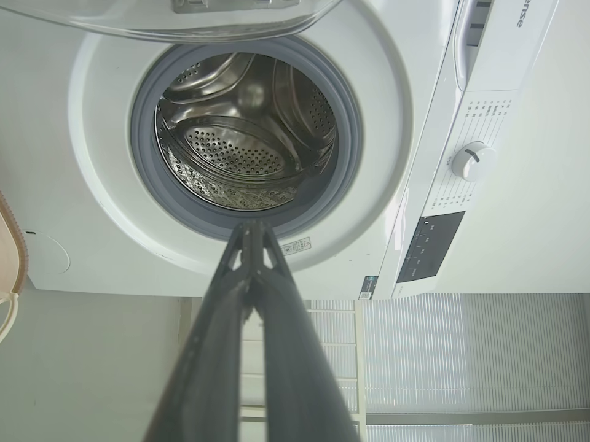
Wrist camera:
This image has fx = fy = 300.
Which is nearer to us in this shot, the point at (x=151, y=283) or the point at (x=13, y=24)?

The point at (x=13, y=24)

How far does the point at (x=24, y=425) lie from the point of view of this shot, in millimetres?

Roughly 576 mm

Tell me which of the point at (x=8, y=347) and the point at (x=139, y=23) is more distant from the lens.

The point at (x=8, y=347)

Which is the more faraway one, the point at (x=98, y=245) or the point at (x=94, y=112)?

The point at (x=98, y=245)

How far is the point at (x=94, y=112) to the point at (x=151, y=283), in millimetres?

Roughly 334 mm

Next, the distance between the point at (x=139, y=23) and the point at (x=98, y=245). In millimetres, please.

Roughly 378 mm

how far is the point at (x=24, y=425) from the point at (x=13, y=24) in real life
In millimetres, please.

Roughly 783 mm

